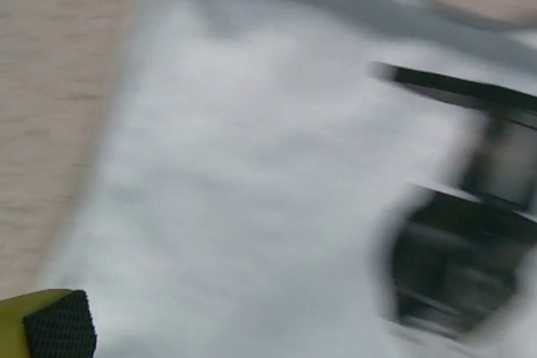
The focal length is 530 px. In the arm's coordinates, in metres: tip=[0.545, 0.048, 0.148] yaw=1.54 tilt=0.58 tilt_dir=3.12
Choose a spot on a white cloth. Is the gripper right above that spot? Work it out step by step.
White cloth: at (262, 163)
Spot straight below the gripper: (350, 241)
Offset right in the picture: about -0.037 m
Offset up in the picture: about 0.033 m
Picture right, in the arm's axes = (cos(yaw), sin(yaw)) = (cos(1.54), sin(1.54)) = (0.031, 1.000)
Picture up, in the arm's axes = (-sin(yaw), cos(yaw)) = (-1.000, 0.031)
Move = offset right * picture right + offset up * picture up = -0.037 * (0.031, 1.000) + 0.033 * (-1.000, 0.031) = (-0.034, -0.036) m
Goal = tip + move = (0.545, 0.048) + (-0.034, -0.036) = (0.511, 0.012) m
Distance to move = sqrt((-0.034)^2 + (-0.036)^2) = 0.050 m
Lined up (within 0.02 m)? 0.050 >= 0.02, so no
